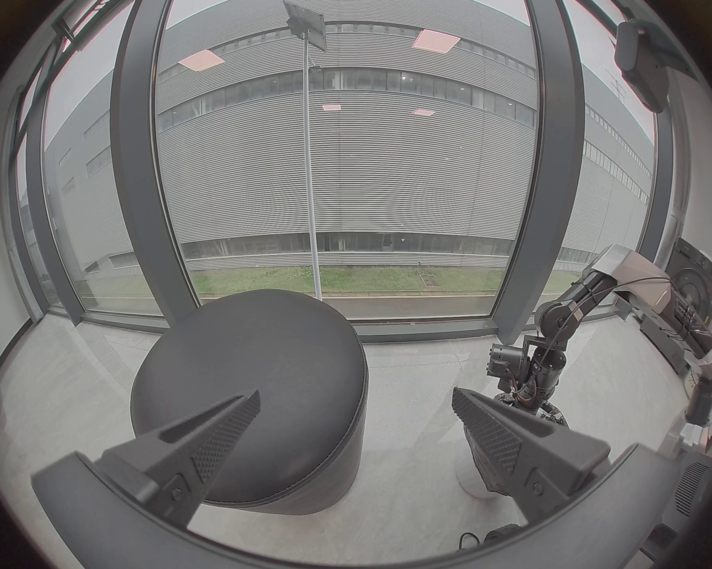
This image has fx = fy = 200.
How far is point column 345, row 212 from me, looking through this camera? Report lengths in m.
0.64 meters
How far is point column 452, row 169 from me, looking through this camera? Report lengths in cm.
57 centimeters
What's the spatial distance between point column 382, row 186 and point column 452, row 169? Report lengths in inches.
9 inches
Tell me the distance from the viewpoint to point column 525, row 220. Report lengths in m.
0.62 meters
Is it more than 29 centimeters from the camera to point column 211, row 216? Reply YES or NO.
YES
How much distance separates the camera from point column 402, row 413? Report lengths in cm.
56 centimeters
